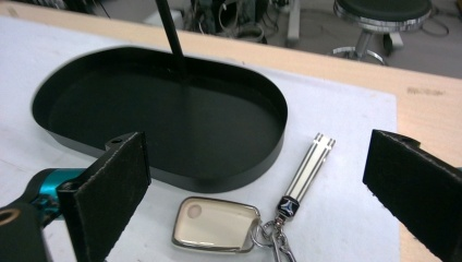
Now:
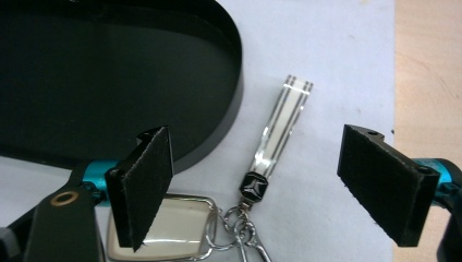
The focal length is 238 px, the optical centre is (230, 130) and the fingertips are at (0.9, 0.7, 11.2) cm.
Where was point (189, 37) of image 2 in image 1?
[246, 101]
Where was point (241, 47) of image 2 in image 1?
[286, 109]
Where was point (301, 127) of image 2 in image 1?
[325, 171]
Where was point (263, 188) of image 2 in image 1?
[295, 208]
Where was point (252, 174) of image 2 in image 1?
[287, 198]
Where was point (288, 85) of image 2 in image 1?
[316, 141]
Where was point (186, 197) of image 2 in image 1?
[238, 204]
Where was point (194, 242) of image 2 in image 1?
[240, 238]
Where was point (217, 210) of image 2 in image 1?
[259, 219]
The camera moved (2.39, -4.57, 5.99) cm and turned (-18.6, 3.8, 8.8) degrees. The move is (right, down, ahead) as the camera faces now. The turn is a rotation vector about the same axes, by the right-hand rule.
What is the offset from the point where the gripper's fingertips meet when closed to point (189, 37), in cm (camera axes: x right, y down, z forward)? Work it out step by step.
In image 1: (246, 101)
Lens distortion: small
Without the rotation = (246, 101) rotated by (18.6, -3.8, -8.8) degrees = (219, 16)
Parallax in x = 219 - 189 = 30 px
Pixels from centre = 219 - 230 = -11 px
Depth = (focal length · move right - pixels from centre · move ahead) / parallax = (238 · 2.39 - (-11) · 5.99) / 30 = (568.82 - (-65.89)) / 30 = 634.71 / 30 = 21.2 cm
Right of the camera = (x - centre x) · depth / focal length = (189 - 230) · 21.2 / 238 = -3.7 cm
Down from the camera = (y - centre y) · depth / focal length = (37 - 130) · 21.2 / 238 = -8.3 cm
From the fingertips = (right, down, depth) - fingertips = (-3.7, -8.3, 21.2) - (0.9, 0.7, 11.2) = (-4.6, -9.0, 10.0) cm
Would the fingertips close on that exact spot? no
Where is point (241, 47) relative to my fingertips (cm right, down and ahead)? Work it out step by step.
In image 1: (286, 109)
Lens distortion: small
Without the rotation = (286, 109) rotated by (18.6, -3.8, -8.8) degrees = (263, 19)
Parallax in y = 19 - 47 = -28 px
Pixels from centre = 19 - 130 = -111 px
Depth = (focal length · move down - pixels from centre · move ahead) / parallax = (238 · (-4.57) - (-111) · 5.99) / (-28) = (-1087.66 - (-664.89)) / (-28) = -422.77 / (-28) = 15.1 cm
Right of the camera = (x - centre x) · depth / focal length = (241 - 230) · 15.1 / 238 = 0.7 cm
Down from the camera = (y - centre y) · depth / focal length = (47 - 130) · 15.1 / 238 = -5.3 cm
From the fingertips = (right, down, depth) - fingertips = (0.7, -5.3, 15.1) - (0.9, 0.7, 11.2) = (-0.2, -6.0, 3.9) cm
Would the fingertips close on that exact spot? no
